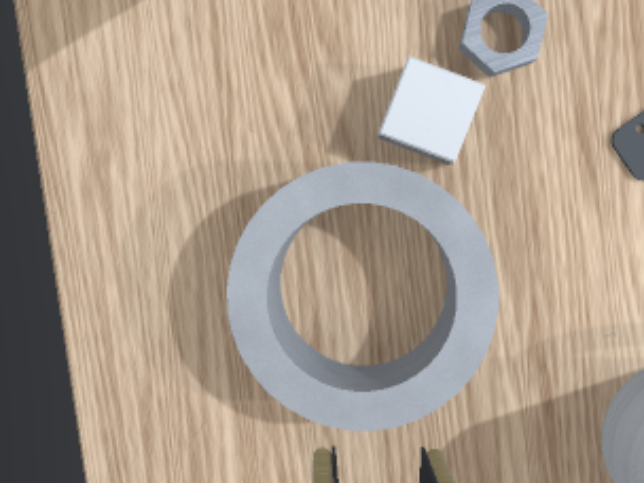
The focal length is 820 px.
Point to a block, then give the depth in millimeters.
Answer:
[431, 111], 334 millimeters

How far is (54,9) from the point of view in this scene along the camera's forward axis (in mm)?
375

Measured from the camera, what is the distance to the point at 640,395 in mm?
348

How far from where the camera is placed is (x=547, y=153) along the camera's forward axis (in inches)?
14.36

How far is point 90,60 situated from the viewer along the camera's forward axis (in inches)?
14.78

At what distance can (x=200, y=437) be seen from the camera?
384mm

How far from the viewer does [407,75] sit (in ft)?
1.094

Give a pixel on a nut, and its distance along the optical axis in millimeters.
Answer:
(509, 5), 348 millimeters

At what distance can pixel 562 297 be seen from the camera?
1.209ft

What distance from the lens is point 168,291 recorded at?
0.380 meters
